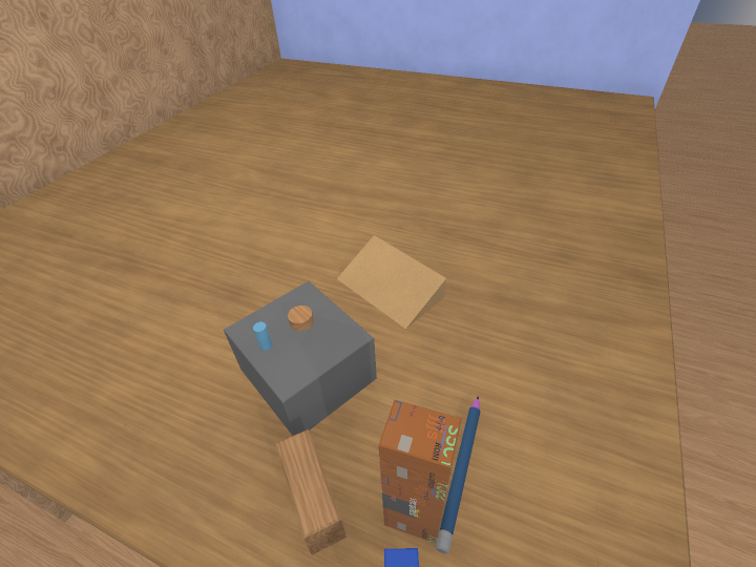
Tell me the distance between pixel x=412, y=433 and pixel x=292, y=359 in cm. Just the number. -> 14.9
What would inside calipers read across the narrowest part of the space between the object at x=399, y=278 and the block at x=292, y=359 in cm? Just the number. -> 5.8
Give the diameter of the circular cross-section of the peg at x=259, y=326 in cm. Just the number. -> 1.0
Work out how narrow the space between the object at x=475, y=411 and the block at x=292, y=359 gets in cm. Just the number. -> 8.8
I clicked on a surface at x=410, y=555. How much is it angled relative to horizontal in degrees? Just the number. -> 0
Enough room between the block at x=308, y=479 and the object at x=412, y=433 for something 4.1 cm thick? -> No.
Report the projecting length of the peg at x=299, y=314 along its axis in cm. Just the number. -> 1.0
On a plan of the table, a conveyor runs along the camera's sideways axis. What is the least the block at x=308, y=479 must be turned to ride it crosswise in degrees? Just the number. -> 23
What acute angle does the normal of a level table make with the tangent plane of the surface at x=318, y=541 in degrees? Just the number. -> 0
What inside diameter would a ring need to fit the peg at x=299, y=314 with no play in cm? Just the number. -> 2.1
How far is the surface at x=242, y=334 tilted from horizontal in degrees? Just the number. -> 0
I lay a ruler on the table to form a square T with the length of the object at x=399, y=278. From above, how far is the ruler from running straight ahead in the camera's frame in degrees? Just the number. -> 45
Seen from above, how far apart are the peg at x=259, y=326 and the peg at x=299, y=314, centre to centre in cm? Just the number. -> 3.7
